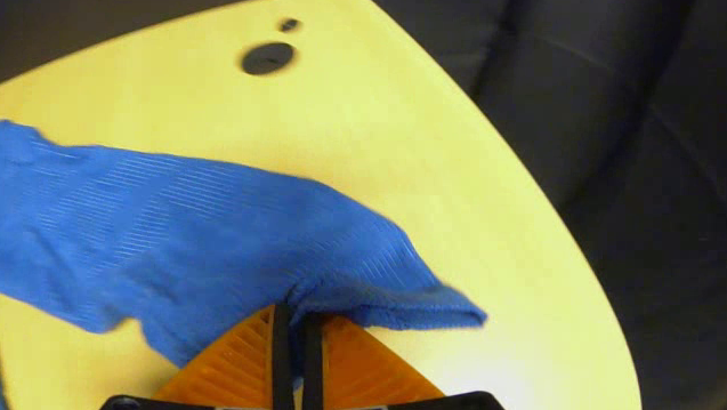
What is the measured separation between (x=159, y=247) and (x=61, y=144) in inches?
6.93

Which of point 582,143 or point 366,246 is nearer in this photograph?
point 366,246

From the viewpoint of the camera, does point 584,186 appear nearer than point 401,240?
No

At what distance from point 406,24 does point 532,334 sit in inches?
19.36

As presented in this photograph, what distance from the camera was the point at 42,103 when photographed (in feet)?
0.869

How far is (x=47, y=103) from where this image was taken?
264 millimetres

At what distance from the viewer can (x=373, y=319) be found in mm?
152

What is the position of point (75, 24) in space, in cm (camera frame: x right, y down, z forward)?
(-33.4, -24.0, 28.1)

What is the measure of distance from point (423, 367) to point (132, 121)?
0.295m

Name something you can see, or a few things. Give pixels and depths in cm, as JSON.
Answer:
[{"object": "table", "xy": [347, 127], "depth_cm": 25.7}]

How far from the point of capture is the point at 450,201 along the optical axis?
22.7 centimetres

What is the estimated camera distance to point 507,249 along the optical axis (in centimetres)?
20.9

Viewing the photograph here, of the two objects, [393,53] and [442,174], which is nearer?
[442,174]

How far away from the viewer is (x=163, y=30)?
33.7 cm

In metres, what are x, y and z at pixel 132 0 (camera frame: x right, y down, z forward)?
(-0.256, -0.266, 0.294)

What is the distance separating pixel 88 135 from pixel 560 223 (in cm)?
37.4

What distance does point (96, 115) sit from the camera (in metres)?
0.256

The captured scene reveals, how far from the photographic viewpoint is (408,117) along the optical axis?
0.265m
